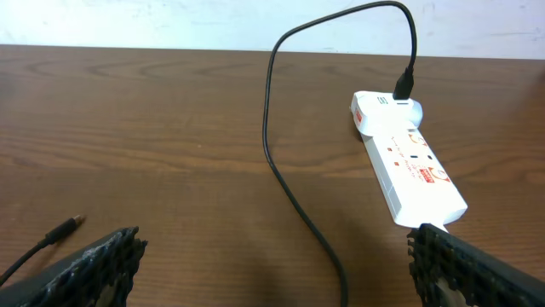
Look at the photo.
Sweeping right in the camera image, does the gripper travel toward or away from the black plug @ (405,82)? toward
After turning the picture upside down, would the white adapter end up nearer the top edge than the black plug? yes
